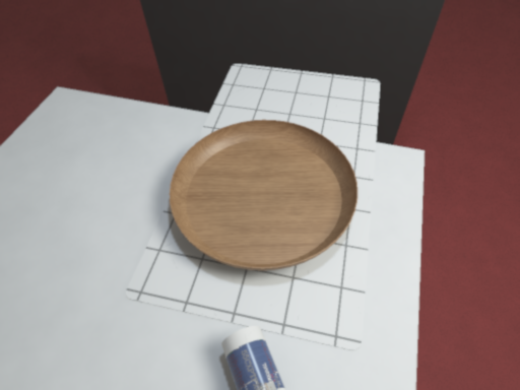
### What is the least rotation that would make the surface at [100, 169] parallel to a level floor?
0 deg

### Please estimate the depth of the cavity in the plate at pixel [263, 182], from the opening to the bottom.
0.025 metres

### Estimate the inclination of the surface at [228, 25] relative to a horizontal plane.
90 deg

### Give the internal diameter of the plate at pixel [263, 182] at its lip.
0.251 metres

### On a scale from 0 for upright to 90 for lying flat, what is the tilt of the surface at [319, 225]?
90 deg

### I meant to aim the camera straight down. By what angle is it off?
37 deg

